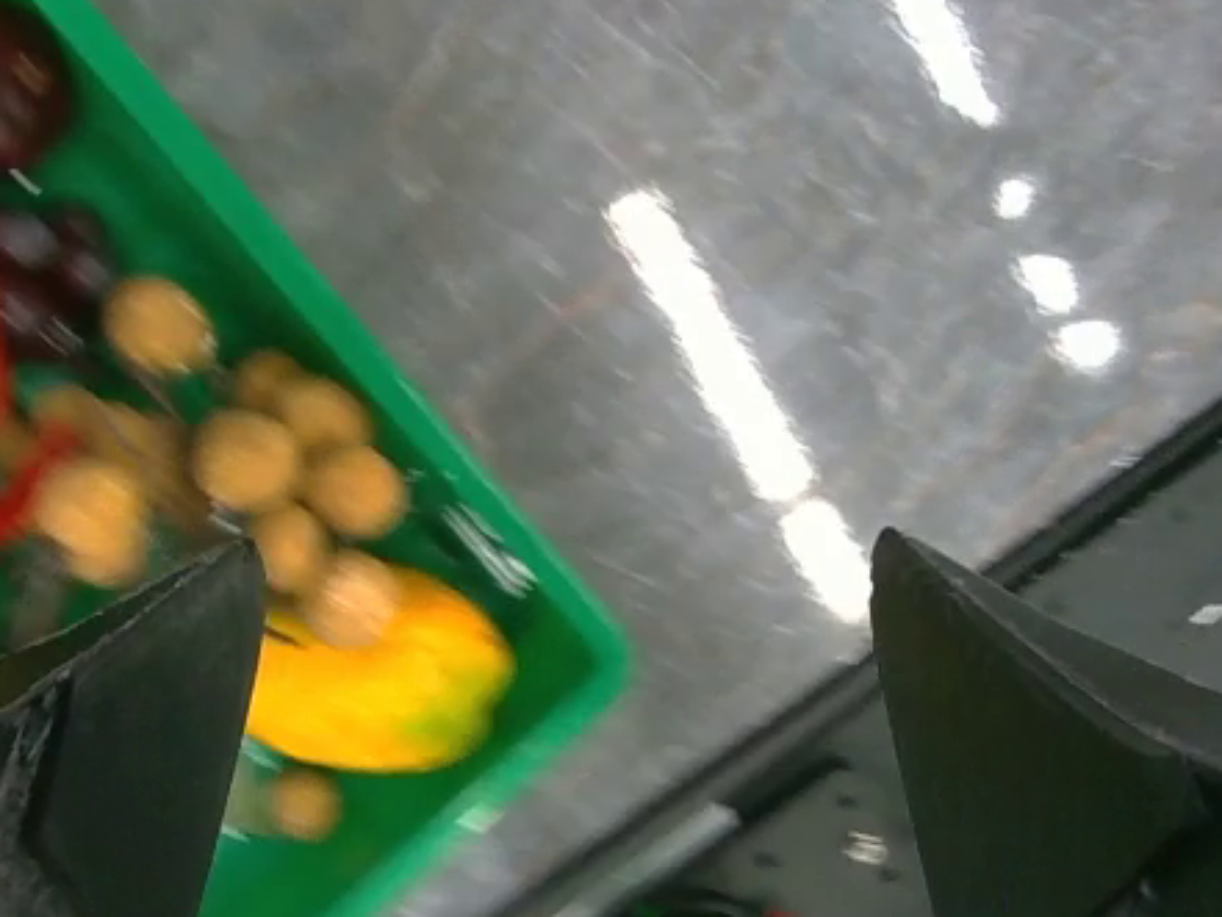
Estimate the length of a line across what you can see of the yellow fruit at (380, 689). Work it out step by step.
Actual size ~ 6.2 cm
Edge pixels: (364, 769), (406, 568)
Size in pixels = sqrt((406 - 364)**2 + (769 - 568)**2) = 205 px
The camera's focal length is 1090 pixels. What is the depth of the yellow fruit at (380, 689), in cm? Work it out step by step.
Distance = focal length * actual size / size in pixels = 1090 * 6.2 / 205 = 33.0 cm
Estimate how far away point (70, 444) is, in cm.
28.8
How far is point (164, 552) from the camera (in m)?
0.304
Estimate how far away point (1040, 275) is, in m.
0.439
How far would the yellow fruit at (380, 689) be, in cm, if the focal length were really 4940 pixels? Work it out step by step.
Distance = focal length * actual size / size in pixels = 4940 * 6.2 / 205 = 149.4 cm
